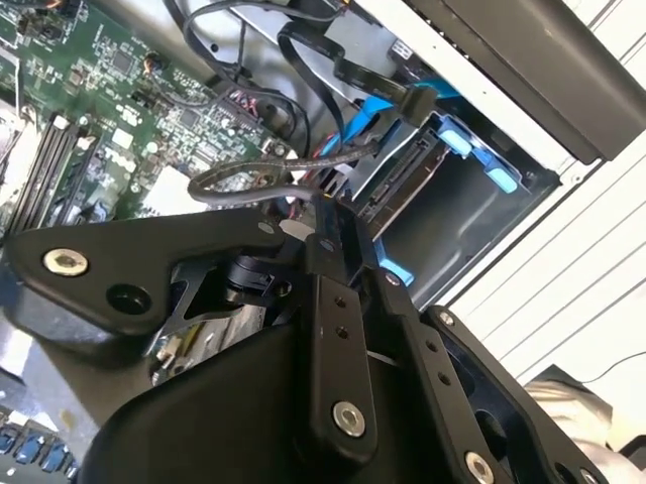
How far is pixel <321, 199> from where the picture was taken? -> 15.7 cm
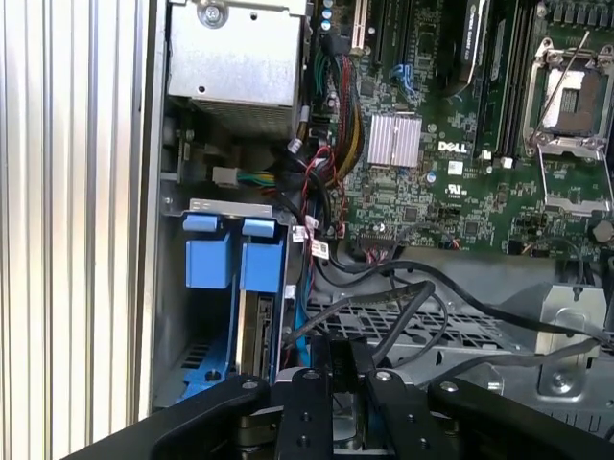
How far is the disk seen at <258, 334> from where the picture was taken? -> 21.9 cm
